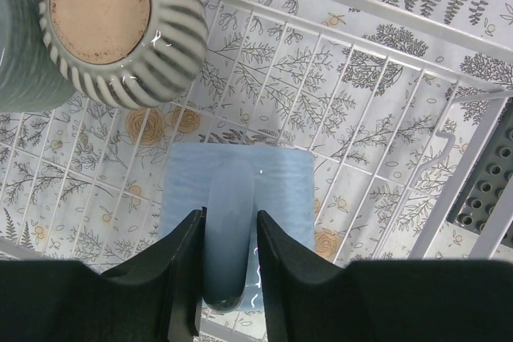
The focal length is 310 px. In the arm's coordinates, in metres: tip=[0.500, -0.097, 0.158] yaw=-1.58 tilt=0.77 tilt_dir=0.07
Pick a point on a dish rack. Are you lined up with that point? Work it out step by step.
Dish rack: at (3, 245)
Spot straight below the gripper: (230, 212)
Error right in the image ≈ -0.235 m
Error up in the image ≈ -0.066 m
Image right, in the arm's axes = (cos(yaw), sin(yaw)) = (cos(-1.58), sin(-1.58)) = (-0.009, -1.000)
Image up, in the arm's axes = (-sin(yaw), cos(yaw)) = (1.000, -0.009)
Move = error right × image right + error up × image up = -0.235 × (-0.009, -1.000) + (-0.066) × (1.000, -0.009) = (-0.064, 0.236) m
New position = tip + move = (0.500, -0.097) + (-0.064, 0.236) = (0.436, 0.139) m
Length of the move = √((-0.064)² + 0.236²) = 0.245 m
Lined up (within 0.02 m)? 0.245 ≥ 0.02, so no
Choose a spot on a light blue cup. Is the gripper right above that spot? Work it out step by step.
Light blue cup: at (239, 179)
Spot straight below the gripper: (230, 212)
Error right in the image ≈ 0.007 m
Error up in the image ≈ 0.020 m
Image right, in the arm's axes = (cos(yaw), sin(yaw)) = (cos(-1.58), sin(-1.58)) = (-0.009, -1.000)
Image up, in the arm's axes = (-sin(yaw), cos(yaw)) = (1.000, -0.009)
Move = error right × image right + error up × image up = 0.007 × (-0.009, -1.000) + 0.020 × (1.000, -0.009) = (0.020, -0.007) m
New position = tip + move = (0.500, -0.097) + (0.020, -0.007) = (0.520, -0.104) m
Length of the move = √(0.020² + (-0.007)²) = 0.021 m
Lined up (within 0.02 m)? 0.021 ≥ 0.02, so no
